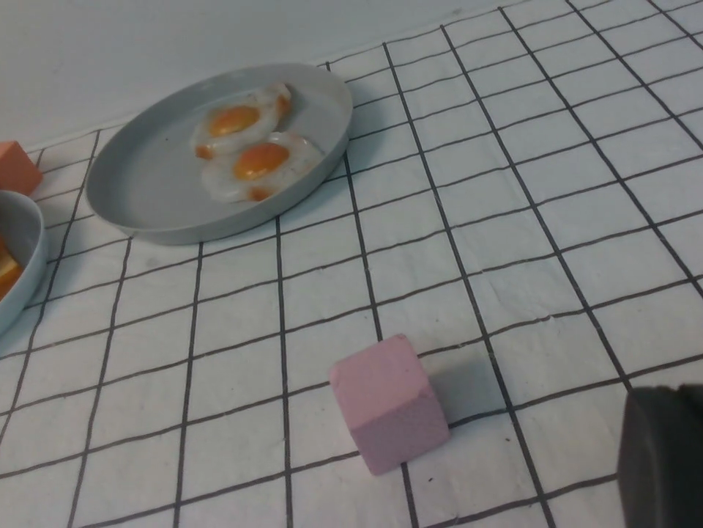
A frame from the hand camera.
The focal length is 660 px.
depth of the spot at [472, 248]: 34 centimeters
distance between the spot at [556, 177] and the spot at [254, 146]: 21 centimeters
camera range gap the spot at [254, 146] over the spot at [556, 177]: 10 centimeters
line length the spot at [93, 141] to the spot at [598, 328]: 43 centimeters
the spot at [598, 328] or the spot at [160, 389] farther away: the spot at [160, 389]
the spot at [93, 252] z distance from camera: 44 centimeters
